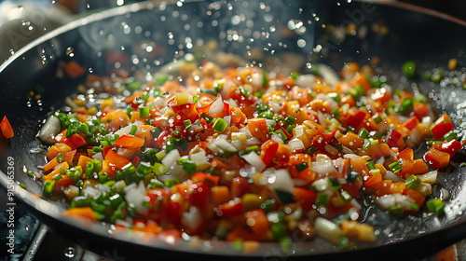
Hey, how wide's the white onion piece located at (327, 229)? Use a full sentence. Answer: The estimated width of the white onion piece located at (327, 229) is 0.008 m.
Measure the diced carrot located at (80, 212) for me, longest side. Use a full sentence. Answer: At full length, the diced carrot located at (80, 212) measures close to 0.015 m.
What's the real length of the diced red bell pepper located at (130, 142), longest dimension? Use a full sentence. Answer: Physically, the diced red bell pepper located at (130, 142) is about 0.016 m in length.
hey which is further back, the white onion piece located at (327, 229) or the diced red bell pepper located at (130, 142)
Use a full sentence. Answer: In terms of distance to the camera, between the white onion piece located at (327, 229) and the diced red bell pepper located at (130, 142) the larger belongs to the diced red bell pepper.
What's the length of the vector from the diced carrot located at (80, 212) to the diced red bell pepper located at (130, 142)? Use a full sentence. Answer: Measured in 3D, the distance from the diced carrot located at (80, 212) to the diced red bell pepper located at (130, 142) is 0.055 m.
